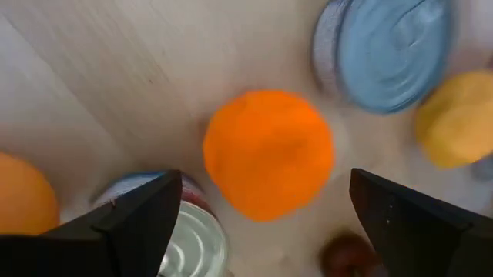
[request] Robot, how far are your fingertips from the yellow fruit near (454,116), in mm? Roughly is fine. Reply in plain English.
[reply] I estimate 165 millimeters.
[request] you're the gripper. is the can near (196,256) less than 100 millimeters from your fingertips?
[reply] yep
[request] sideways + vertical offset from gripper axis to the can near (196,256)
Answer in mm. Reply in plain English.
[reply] Shift 38 millimeters to the left and 57 millimeters down.
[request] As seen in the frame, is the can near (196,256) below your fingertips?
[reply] Yep.
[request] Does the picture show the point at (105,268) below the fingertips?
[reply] Yep.
